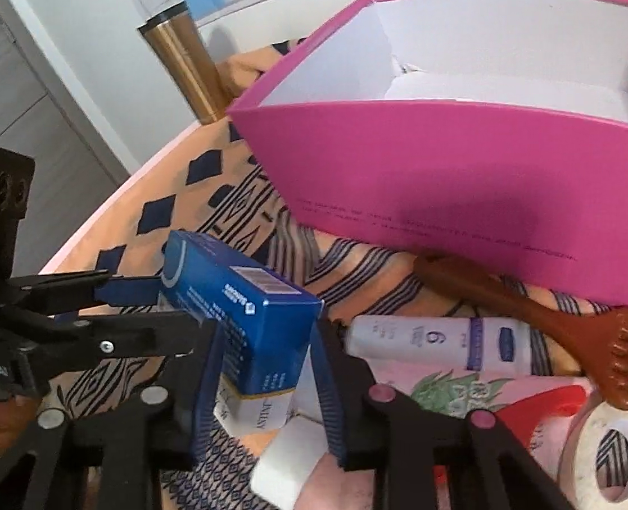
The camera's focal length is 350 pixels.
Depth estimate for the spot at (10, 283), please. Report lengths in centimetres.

14.4 centimetres.

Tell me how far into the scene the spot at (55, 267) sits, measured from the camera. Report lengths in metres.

0.366 metres.

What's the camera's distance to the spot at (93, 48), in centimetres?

76.4 centimetres.

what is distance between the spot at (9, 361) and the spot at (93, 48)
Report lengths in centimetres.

111.8 centimetres.

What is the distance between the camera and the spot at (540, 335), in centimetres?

14.2 centimetres.

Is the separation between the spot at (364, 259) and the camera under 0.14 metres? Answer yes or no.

No.

